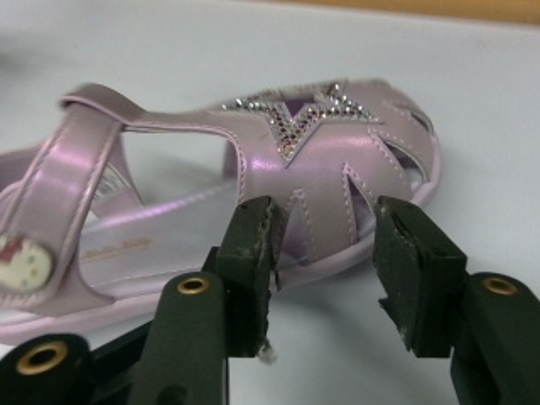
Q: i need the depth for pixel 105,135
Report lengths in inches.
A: Roughly 4.7 in from the viewpoint.
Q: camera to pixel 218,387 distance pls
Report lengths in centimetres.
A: Approximately 4.7 cm.
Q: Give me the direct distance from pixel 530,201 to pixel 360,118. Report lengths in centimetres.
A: I'd say 7.7 cm.
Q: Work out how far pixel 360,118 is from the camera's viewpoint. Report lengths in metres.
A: Roughly 0.113 m from the viewpoint.
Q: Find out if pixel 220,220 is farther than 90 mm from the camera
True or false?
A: true
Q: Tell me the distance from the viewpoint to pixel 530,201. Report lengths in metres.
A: Maybe 0.131 m.
